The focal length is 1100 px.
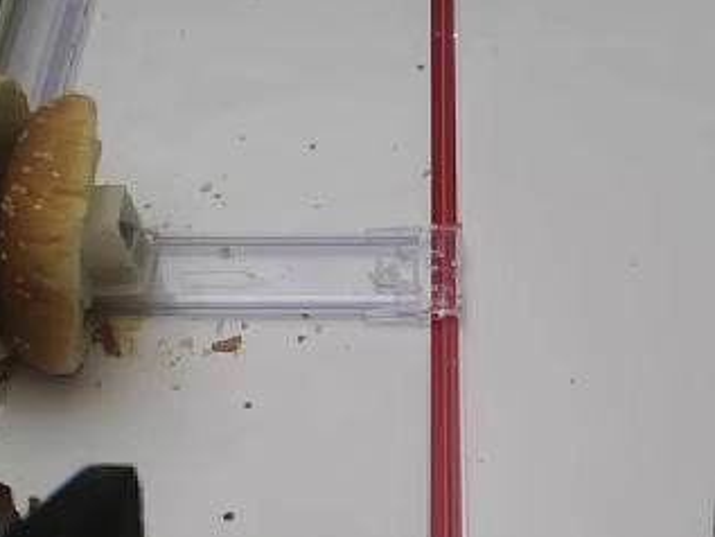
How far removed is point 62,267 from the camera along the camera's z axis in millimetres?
337

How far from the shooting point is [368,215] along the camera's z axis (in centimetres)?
42.6

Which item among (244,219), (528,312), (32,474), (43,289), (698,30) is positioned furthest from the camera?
(698,30)

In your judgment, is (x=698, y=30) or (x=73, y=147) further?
(x=698, y=30)

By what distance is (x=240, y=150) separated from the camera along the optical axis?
0.45 m

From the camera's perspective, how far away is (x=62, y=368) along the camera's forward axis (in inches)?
14.43

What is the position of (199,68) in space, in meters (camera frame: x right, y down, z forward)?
(-0.067, -0.086, 0.477)

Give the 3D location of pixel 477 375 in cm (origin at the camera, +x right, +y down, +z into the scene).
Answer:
(4.2, 3.7, 38.2)

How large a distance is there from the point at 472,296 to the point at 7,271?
15.9 cm

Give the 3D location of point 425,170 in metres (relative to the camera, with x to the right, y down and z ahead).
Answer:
(0.027, -0.039, 0.437)

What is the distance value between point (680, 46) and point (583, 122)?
6.4 centimetres

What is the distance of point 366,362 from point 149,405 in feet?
0.25

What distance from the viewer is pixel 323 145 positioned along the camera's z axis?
448 mm

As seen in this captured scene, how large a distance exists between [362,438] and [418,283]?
66mm

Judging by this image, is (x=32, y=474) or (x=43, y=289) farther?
(x=32, y=474)

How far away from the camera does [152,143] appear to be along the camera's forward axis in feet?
1.49

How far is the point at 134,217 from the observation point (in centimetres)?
39.3

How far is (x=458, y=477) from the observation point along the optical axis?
0.36 metres

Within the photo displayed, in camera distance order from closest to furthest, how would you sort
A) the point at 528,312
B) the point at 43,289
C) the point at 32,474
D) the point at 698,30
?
1. the point at 43,289
2. the point at 32,474
3. the point at 528,312
4. the point at 698,30

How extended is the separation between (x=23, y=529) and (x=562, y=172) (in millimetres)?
353

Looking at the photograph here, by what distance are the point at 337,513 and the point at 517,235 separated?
0.13m

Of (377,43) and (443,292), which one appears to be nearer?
(443,292)

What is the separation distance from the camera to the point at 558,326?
391 mm
